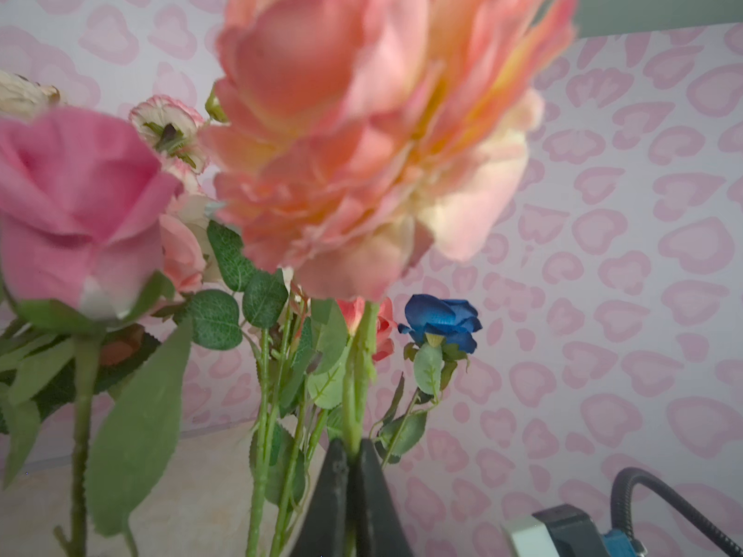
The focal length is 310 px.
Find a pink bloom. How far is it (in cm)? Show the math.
Position in the image: (77, 188)
Opposite edges: (46, 298), (84, 109)
Size in the image = sqrt((84 - 46)^2 + (298 - 109)^2) = 193 px
Real size ≈ 4.9 cm
Depth = focal length * real size / size in the image = 310 * 4.9 / 193 = 7.9 cm
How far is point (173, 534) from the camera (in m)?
0.45
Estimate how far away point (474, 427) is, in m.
0.59
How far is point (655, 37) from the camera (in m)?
0.50
